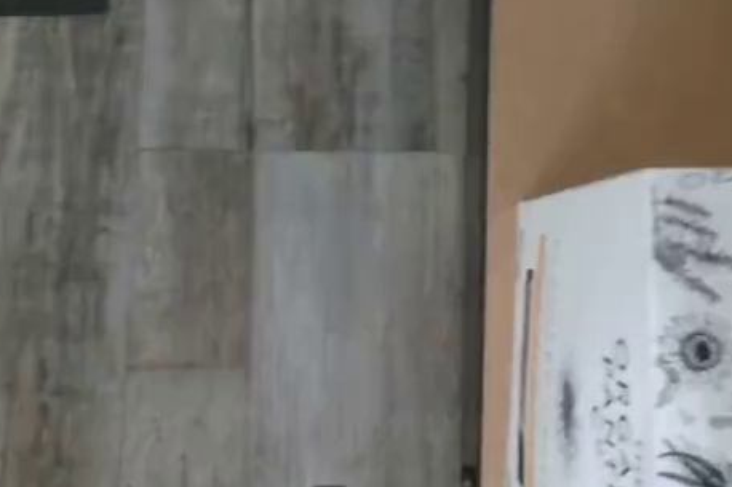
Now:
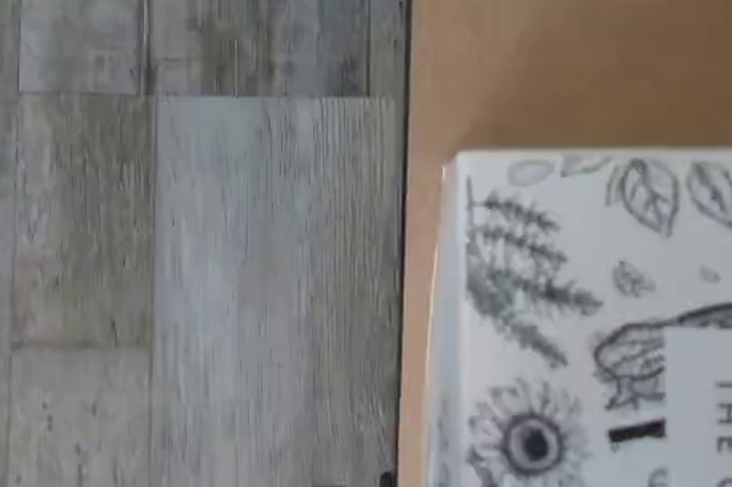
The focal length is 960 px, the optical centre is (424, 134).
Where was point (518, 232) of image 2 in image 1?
[686, 219]
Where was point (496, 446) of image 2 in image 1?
[677, 353]
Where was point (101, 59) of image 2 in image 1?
[208, 121]
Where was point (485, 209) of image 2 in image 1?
[664, 205]
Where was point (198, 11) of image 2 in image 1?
[292, 80]
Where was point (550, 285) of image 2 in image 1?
[708, 251]
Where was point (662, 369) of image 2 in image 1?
out of view
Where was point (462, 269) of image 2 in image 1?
[650, 243]
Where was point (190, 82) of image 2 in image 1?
[285, 139]
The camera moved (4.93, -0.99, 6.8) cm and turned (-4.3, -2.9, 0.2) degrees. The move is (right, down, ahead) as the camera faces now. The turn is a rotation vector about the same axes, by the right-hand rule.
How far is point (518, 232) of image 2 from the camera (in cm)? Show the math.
In image 1: (686, 219)
Lens distortion: small
Corrected for the turn = (686, 219) rotated by (4.3, 2.9, -0.2) degrees = (738, 146)
Disparity in x = 738 − 518 = 220 px
Pixels from centre = 738 − 424 = 314 px
Depth = (focal length × move right − pixels from centre × move ahead) ÷ disparity = (960 × 4.93 − 314 × 6.8) ÷ 220 = (4732.8 − 2135.2) ÷ 220 = 2597.6 ÷ 220 = 11.8 cm
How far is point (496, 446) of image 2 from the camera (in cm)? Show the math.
In image 1: (677, 353)
Lens distortion: small
Corrected for the turn = (677, 353) rotated by (4.3, 2.9, -0.2) degrees = (726, 280)
Disparity in x = 726 − 496 = 230 px
Pixels from centre = 726 − 424 = 302 px
Depth = (focal length × move right − pixels from centre × move ahead) ÷ disparity = (960 × 4.93 − 302 × 6.8) ÷ 230 = (4732.8 − 2053.6) ÷ 230 = 2679.2 ÷ 230 = 11.6 cm
